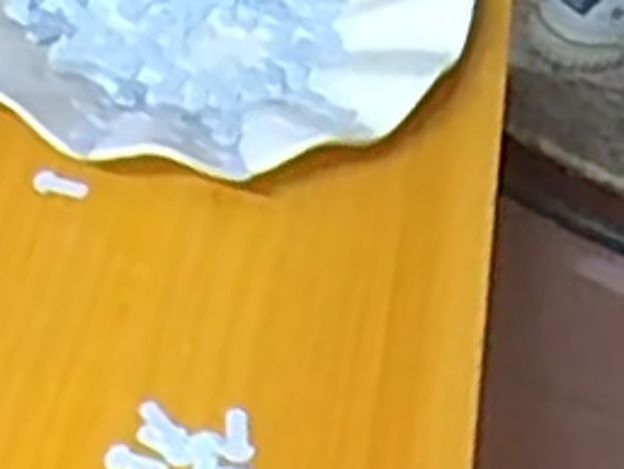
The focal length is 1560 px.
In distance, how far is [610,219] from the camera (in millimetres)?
1184

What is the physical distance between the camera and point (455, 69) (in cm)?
50.4

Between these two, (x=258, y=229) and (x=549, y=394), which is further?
(x=549, y=394)

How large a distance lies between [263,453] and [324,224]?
0.08 meters

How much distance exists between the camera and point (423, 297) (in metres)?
0.46

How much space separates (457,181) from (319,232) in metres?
0.05

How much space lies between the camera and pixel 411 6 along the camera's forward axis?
528 mm

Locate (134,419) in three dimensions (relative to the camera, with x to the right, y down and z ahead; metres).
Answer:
(-0.048, 0.050, 0.422)

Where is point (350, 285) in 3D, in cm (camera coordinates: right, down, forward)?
(1.1, 1.5, 46.2)

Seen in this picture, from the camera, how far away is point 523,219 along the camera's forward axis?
1.22 metres

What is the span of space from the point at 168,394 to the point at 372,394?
57 mm

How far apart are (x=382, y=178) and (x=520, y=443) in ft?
2.06

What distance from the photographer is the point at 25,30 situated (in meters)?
0.51

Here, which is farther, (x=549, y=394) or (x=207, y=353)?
(x=549, y=394)

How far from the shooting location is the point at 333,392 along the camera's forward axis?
0.44 meters

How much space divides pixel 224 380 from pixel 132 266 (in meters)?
0.05

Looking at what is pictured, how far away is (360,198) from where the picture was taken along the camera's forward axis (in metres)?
0.48

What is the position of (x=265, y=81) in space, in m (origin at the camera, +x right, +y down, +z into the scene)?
(-0.015, -0.050, 0.512)

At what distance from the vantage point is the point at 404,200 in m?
0.48

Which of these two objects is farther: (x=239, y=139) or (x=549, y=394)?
(x=549, y=394)
